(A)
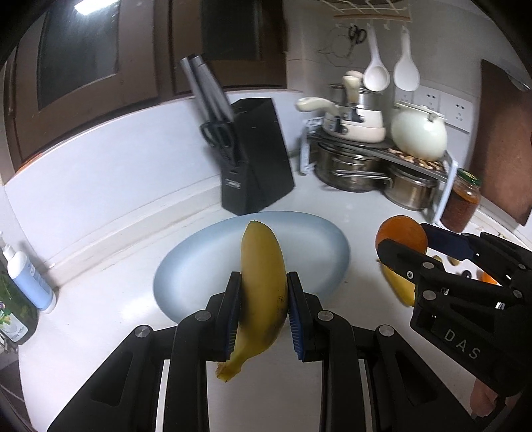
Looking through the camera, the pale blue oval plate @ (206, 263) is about 32 centimetres away.
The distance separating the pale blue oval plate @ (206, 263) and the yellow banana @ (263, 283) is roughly 24 centimetres.
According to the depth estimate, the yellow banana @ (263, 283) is 10 centimetres from the camera.
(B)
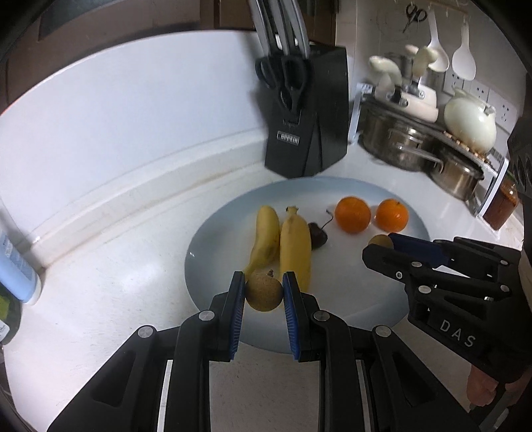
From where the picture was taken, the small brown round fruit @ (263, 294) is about 11 centimetres away.
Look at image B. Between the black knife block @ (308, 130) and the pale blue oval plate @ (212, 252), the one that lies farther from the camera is the black knife block.
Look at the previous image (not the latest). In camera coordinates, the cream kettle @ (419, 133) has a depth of 33 centimetres.
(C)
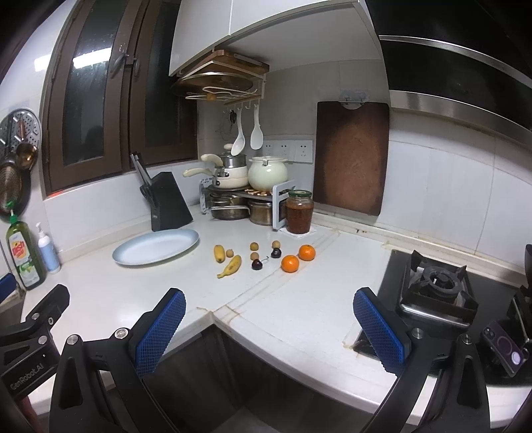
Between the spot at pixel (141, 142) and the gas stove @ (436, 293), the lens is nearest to the gas stove @ (436, 293).
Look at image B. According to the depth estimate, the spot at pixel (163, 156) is 27 centimetres from the camera.
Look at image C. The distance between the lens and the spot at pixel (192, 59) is 53 centimetres.
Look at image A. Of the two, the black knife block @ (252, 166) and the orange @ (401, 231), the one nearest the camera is the orange.
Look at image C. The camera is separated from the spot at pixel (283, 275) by 50 centimetres.
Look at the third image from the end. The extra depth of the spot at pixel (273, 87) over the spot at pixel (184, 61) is 28 centimetres.
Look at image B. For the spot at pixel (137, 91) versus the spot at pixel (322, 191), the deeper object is the spot at pixel (322, 191).
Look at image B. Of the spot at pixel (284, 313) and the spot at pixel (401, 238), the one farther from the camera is the spot at pixel (284, 313).
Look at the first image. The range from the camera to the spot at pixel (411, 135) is 35 centimetres.
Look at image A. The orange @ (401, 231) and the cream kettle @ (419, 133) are 38 centimetres apart.
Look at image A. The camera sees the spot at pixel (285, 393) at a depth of 16 centimetres.
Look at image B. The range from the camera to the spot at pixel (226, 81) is 25 centimetres.
